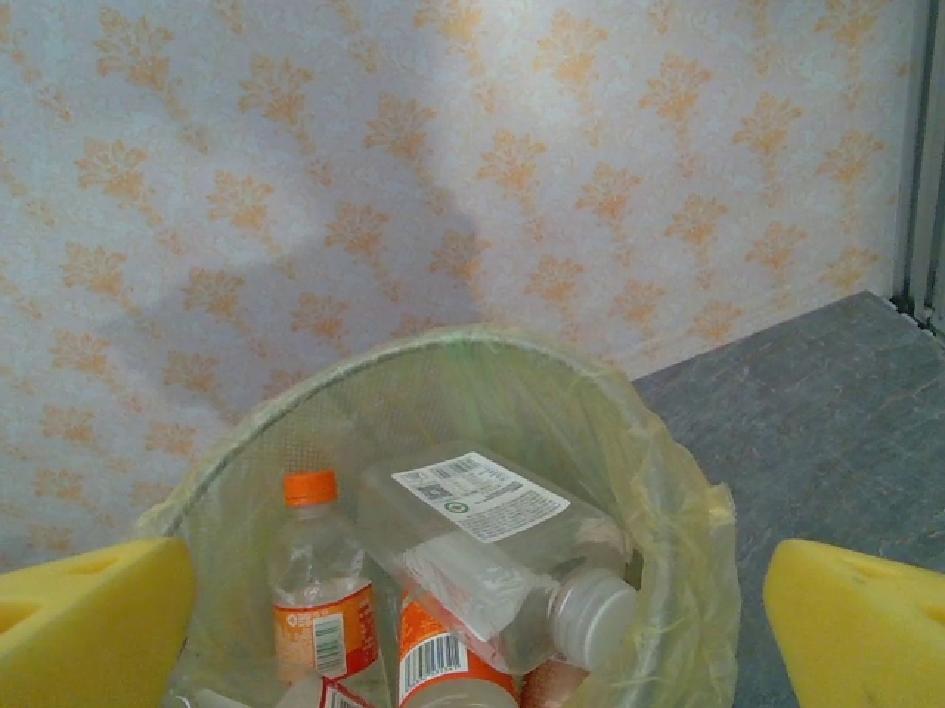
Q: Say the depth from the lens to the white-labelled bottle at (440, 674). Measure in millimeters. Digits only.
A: 259
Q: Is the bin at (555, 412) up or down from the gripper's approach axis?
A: down
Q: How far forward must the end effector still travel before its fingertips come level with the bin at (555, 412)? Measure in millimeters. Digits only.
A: 198
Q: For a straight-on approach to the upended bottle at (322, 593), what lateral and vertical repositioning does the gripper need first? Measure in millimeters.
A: left by 88 and down by 192
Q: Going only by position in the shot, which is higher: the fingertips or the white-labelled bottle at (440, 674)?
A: the fingertips
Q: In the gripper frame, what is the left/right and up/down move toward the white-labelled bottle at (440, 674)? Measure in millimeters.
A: left by 18 and down by 173
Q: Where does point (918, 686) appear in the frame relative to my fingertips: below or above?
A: below
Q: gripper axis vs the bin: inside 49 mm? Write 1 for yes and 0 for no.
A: 0
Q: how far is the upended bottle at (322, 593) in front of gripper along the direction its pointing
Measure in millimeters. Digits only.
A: 161
